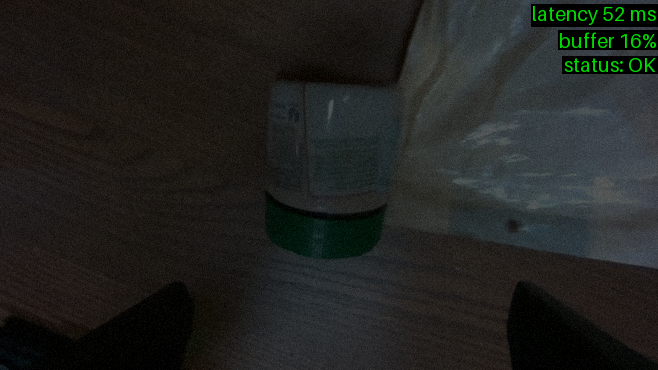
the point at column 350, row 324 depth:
24.6 cm
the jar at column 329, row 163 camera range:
14.3 cm
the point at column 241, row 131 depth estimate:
21.4 cm
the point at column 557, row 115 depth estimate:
16.6 cm
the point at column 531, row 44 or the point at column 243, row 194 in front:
the point at column 531, row 44
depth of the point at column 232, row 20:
19.5 cm
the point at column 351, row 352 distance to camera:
25.3 cm
